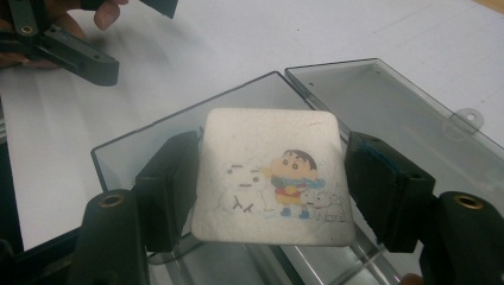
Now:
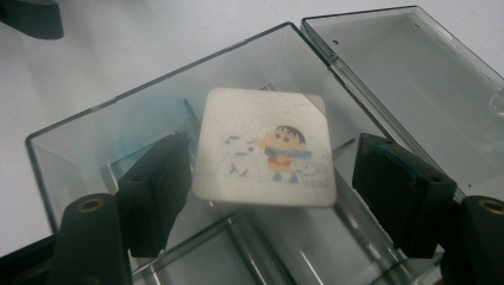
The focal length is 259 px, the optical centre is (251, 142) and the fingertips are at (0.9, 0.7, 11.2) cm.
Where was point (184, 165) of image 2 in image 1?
[195, 166]
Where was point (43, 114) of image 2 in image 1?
[90, 144]
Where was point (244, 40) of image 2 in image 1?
[242, 84]
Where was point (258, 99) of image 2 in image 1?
[263, 119]
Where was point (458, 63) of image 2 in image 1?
[413, 99]
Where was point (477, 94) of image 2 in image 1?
[432, 122]
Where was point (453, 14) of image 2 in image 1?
[406, 64]
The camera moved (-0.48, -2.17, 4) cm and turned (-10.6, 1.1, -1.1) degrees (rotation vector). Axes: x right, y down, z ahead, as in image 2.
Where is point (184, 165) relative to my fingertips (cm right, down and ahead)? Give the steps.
Match in image 1: (195, 166)
Lens distortion: small
Without the rotation = (195, 166) rotated by (10.6, -1.1, 1.1) degrees = (190, 117)
Parallax in y = 117 − 165 = -48 px
Pixels from centre = 117 − 142 = -25 px
Depth = (focal length × move down − pixels from centre × move ahead) / parallax = (259 × (-2.17) − (-25) × 4) / (-48) = (-562.03 − (-100)) / (-48) = -462.03 / (-48) = 9.6 cm
Right of the camera = (x − centre x) × depth / focal length = (184 − 251) × 9.6 / 259 = -2.5 cm
Down from the camera = (y − centre y) × depth / focal length = (165 − 142) × 9.6 / 259 = 0.9 cm
From the fingertips = (right, down, depth) − fingertips = (-2.5, 0.9, 9.6) − (0.9, 0.7, 11.2) = (-3.4, 0.2, -1.6) cm
Is that point where the fingertips would close? maybe
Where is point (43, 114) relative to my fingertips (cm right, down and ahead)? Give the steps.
Match in image 1: (90, 144)
Lens distortion: small
Without the rotation = (90, 144) rotated by (10.6, -1.1, 1.1) degrees = (81, 92)
Parallax in x = 81 − 43 = 38 px
Pixels from centre = 81 − 251 = -170 px
Depth = (focal length × move right − pixels from centre × move ahead) / parallax = (259 × (-0.48) − (-170) × 4) / 38 = (-124.32 − (-680)) / 38 = 555.68 / 38 = 14.6 cm
Right of the camera ≈ -11.9 cm
Down from the camera ≈ -1.6 cm
From the fingertips = (right, down, depth) − fingertips = (-11.9, -1.6, 14.6) − (0.9, 0.7, 11.2) = (-12.8, -2.3, 3.4) cm
Is that point where the fingertips would close? no
